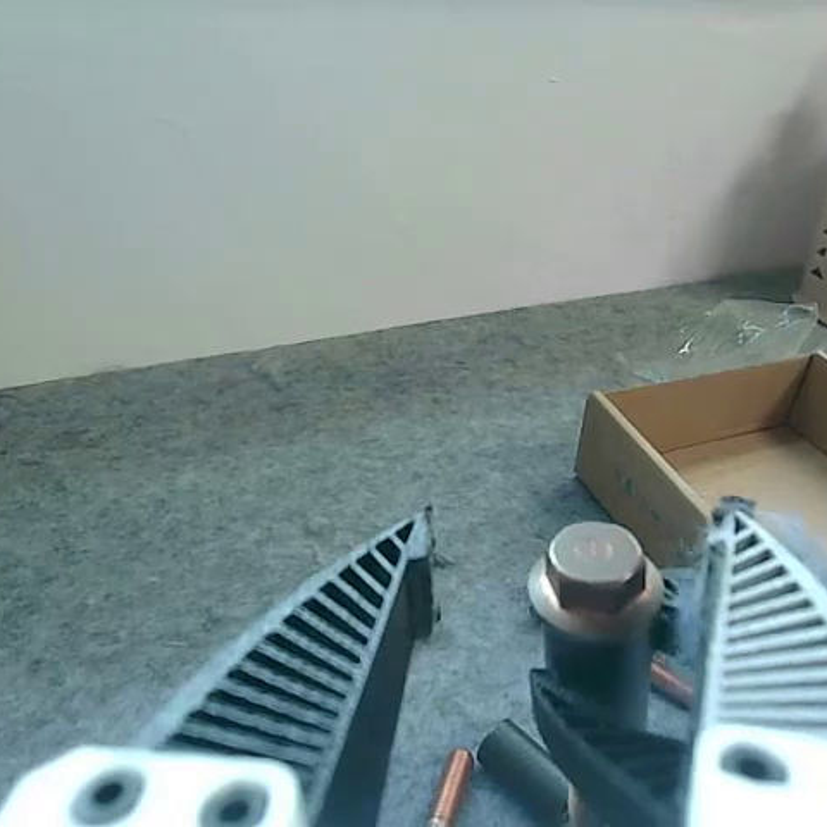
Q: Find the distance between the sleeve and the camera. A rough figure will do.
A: 0.12 m
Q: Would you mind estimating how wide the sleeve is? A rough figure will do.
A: 0.02 m
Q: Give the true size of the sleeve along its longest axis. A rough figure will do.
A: 0.03 m
